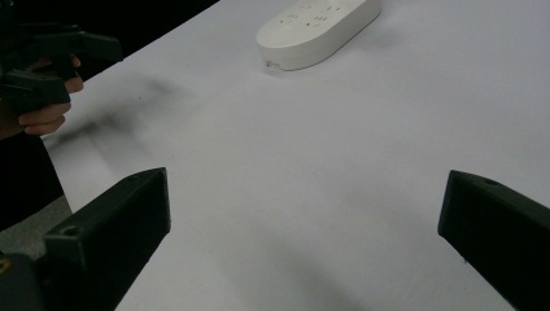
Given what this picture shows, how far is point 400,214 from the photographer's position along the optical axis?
17.1 cm

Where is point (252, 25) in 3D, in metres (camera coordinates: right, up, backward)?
(-0.036, 0.208, -0.450)

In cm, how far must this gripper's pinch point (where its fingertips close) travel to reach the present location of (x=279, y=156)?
12.4

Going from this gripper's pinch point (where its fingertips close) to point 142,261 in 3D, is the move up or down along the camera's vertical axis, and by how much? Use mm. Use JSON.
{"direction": "down", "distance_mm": 23}

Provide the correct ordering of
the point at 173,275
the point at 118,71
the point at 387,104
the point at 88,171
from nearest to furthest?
the point at 173,275
the point at 387,104
the point at 88,171
the point at 118,71

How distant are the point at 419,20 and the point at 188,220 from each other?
0.319m

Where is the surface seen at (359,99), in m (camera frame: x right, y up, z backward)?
(0.077, 0.050, -0.253)

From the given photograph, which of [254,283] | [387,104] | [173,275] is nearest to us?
[254,283]

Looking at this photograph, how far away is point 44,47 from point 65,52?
0.67 inches

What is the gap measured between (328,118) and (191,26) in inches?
16.55

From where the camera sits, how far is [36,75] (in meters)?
0.235

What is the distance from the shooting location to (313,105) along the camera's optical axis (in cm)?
26.7

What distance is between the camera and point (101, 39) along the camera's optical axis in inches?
12.06

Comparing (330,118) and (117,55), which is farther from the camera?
(117,55)

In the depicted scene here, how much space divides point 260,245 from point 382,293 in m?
0.078

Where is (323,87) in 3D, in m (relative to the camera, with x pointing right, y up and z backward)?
(0.049, 0.068, -0.281)

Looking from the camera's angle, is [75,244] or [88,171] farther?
[88,171]

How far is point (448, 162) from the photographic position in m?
0.185

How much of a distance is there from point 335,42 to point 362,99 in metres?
0.095

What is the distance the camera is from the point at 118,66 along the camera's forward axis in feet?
1.672

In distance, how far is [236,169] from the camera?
0.241m

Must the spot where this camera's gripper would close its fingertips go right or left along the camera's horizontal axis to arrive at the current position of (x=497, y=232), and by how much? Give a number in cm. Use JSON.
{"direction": "right", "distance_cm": 4.8}

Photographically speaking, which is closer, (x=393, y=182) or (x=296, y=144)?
(x=393, y=182)

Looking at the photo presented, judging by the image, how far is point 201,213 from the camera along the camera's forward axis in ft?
0.723

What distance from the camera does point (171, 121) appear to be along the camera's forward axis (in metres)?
0.326

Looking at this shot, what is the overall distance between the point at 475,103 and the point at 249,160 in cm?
18.1

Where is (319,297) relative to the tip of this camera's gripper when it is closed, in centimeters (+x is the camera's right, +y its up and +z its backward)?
(1.6, -7.2, -4.2)
